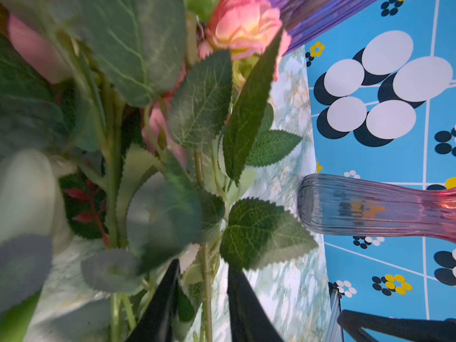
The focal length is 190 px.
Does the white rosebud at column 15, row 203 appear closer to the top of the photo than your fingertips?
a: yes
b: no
a

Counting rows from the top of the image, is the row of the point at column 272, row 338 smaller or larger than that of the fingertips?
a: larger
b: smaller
a

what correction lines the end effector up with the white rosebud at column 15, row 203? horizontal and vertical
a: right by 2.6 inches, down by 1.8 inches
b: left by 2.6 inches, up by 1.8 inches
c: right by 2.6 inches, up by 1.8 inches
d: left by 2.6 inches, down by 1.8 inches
b

